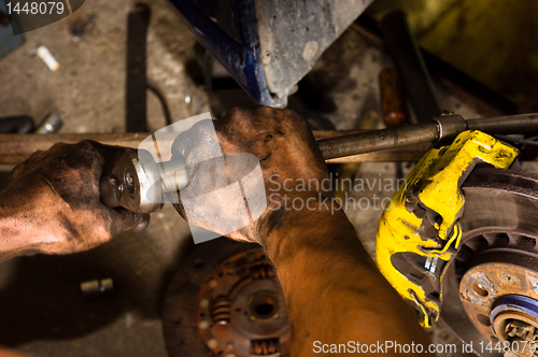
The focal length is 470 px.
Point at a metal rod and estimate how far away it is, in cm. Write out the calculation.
Location: (378, 140)
Endpoints: (320, 148), (437, 130)
Apparent span = sqrt((437 - 320)**2 + (148 - 130)**2) = 118 px
Real span ~ 13.0 cm
Distance = focal length * real span / apparent span = 470 * 13.0 / 118 = 51.8 cm
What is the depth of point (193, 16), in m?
0.708
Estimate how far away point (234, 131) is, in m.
0.465
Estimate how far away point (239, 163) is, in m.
0.456
